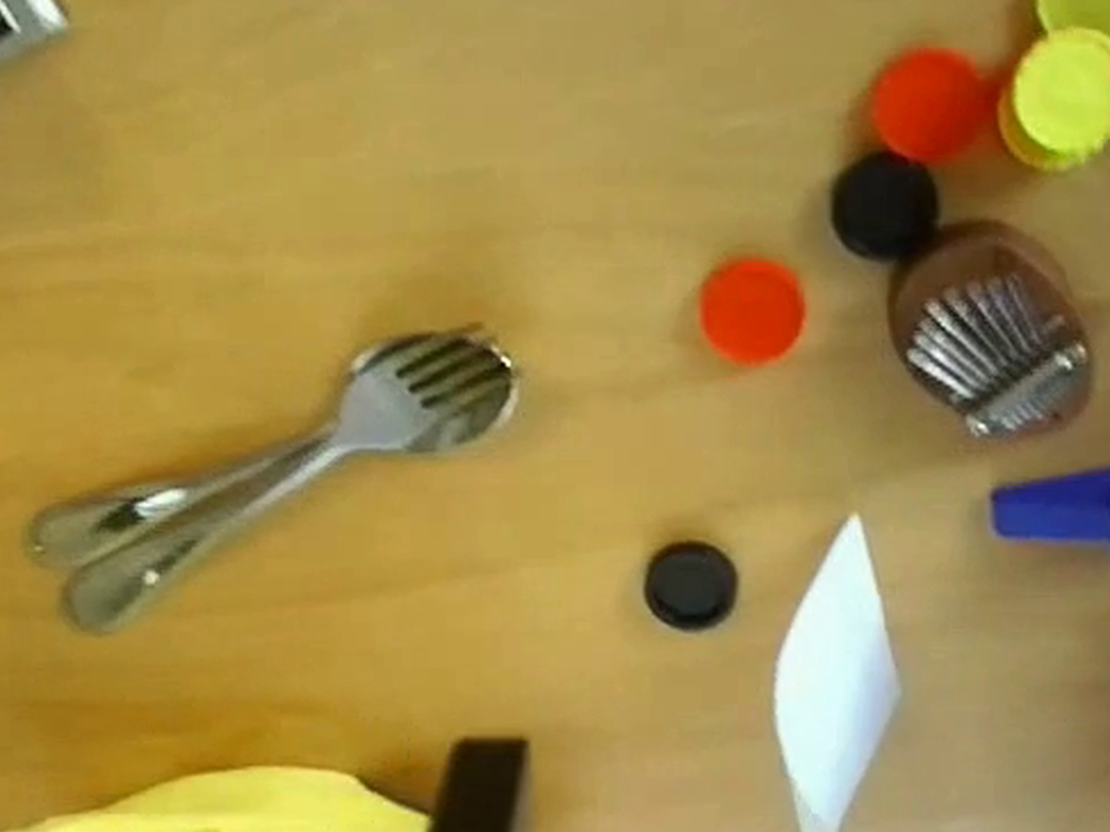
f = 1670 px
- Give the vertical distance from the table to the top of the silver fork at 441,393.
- It reaches 0.017 m.
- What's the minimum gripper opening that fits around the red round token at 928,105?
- I'd say 0.032 m.
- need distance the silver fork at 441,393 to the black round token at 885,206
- Roughly 0.149 m in a straight line.
